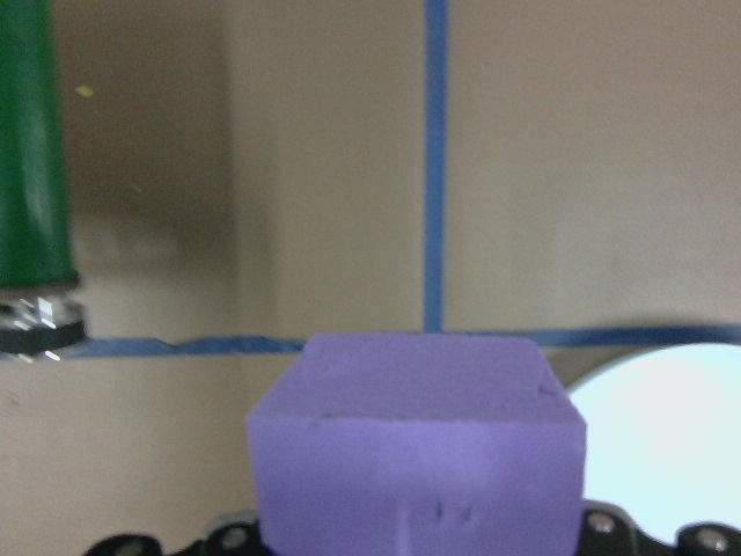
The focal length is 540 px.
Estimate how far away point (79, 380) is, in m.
0.255
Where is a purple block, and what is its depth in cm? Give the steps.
Pixel: (417, 452)
Edge pixels: (249, 444), (585, 444)
Apparent size = 585 − 249 = 336 px
Actual size ≈ 6.3 cm
Distance from the camera = focal length × actual size / apparent size = 540 × 6.3 / 336 = 10.1 cm
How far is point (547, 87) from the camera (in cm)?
22.5
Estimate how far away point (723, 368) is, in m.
0.249
